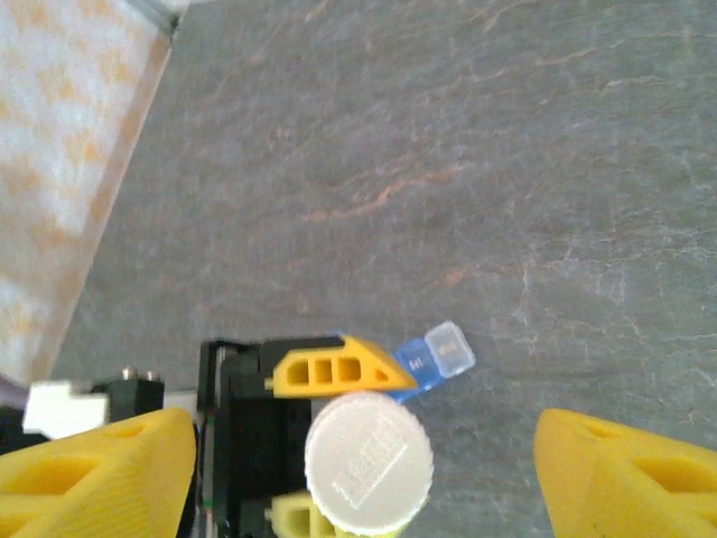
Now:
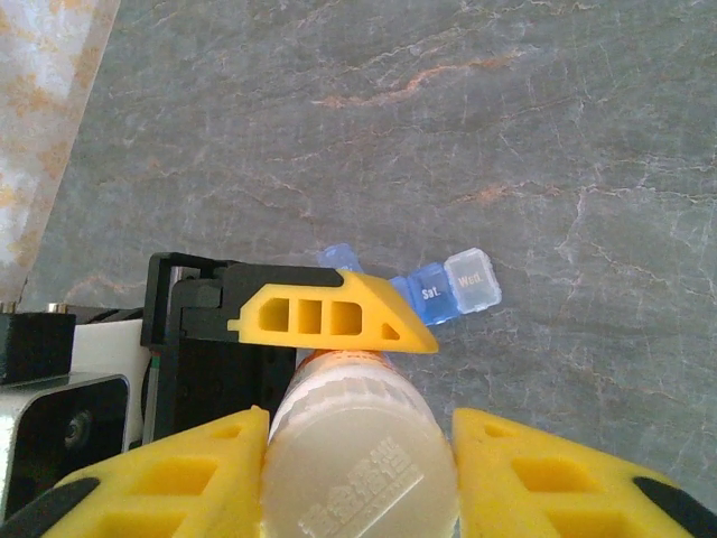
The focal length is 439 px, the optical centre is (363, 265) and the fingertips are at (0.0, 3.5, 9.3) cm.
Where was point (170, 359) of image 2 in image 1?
[223, 417]
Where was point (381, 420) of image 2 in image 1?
[376, 414]
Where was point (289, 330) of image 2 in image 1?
[309, 383]
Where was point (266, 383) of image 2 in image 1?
[290, 437]
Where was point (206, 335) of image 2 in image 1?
[250, 393]
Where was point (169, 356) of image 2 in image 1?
[222, 415]
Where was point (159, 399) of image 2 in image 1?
[215, 455]
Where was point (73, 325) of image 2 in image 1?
[163, 391]
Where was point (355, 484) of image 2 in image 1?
[365, 455]
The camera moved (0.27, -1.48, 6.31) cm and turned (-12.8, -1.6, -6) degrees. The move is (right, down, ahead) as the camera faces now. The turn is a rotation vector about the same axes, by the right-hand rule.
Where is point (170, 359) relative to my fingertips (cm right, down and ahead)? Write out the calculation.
In image 1: (223, 417)
Lens distortion: small
Corrected for the turn = (223, 417) rotated by (12.8, 1.6, 6) degrees = (233, 299)
Parallax in x = 233 - 170 = 63 px
Pixels from centre = 233 - 363 = -130 px
Depth = (focal length · move right - pixels from centre · move ahead) / parallax = (439 · 0.27 - (-130) · 6.31) / 63 = (118.53 - (-820.3)) / 63 = 938.83 / 63 = 14.9 cm
Right of the camera = (x - centre x) · depth / focal length = (170 - 363) · 14.9 / 439 = -6.6 cm
Down from the camera = (y - centre y) · depth / focal length = (359 - 265) · 14.9 / 439 = 3.2 cm
Offset = (right, down, depth) - fingertips = (-6.6, 3.2, 14.9) - (0.0, 3.5, 9.3) = (-6.6, -0.3, 5.6) cm
Between the fingers? no
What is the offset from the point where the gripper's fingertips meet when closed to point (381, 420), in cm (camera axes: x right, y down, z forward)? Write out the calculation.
In image 1: (376, 414)
Lens distortion: small
Corrected for the turn = (376, 414) rotated by (12.8, 1.6, 6) degrees = (377, 312)
Parallax in y = 312 - 420 = -108 px
Pixels from centre = 312 - 265 = 47 px
Depth = (focal length · move down - pixels from centre · move ahead) / parallax = (439 · (-1.48) - 47 · 6.31) / (-108) = (-649.72 - 296.57) / (-108) = -946.29 / (-108) = 8.8 cm
Right of the camera = (x - centre x) · depth / focal length = (381 - 363) · 8.8 / 439 = 0.4 cm
Down from the camera = (y - centre y) · depth / focal length = (420 - 265) · 8.8 / 439 = 3.1 cm
Offset = (right, down, depth) - fingertips = (0.4, 3.1, 8.8) - (0.0, 3.5, 9.3) = (0.4, -0.4, -0.5) cm
Between the fingers? yes
